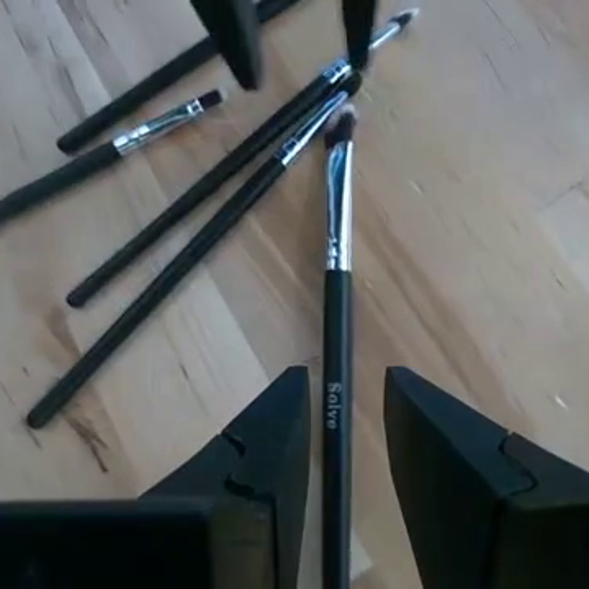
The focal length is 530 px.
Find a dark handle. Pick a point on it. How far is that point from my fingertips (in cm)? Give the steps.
Where the fingertips would meet: pixel (355, 384), depth ≈ 10.9 cm
Dark handle: pixel (238, 205), depth ≈ 15.9 cm
Forward = object depth - fingertip depth = 15.9 - 10.9 = 5.0 cm
Right of the fingertips ≈ -3.0 cm
Down from the fingertips ≈ -4.5 cm
Straight-line distance = √(forward² + right² + down²) = √(5.0² + (-3.0)² + (-4.5)²) = 7.4 cm
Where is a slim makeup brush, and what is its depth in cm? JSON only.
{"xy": [35, 195], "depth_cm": 16.8}
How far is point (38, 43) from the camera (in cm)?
18.8
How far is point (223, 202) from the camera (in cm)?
16.3
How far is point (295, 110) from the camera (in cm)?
16.8
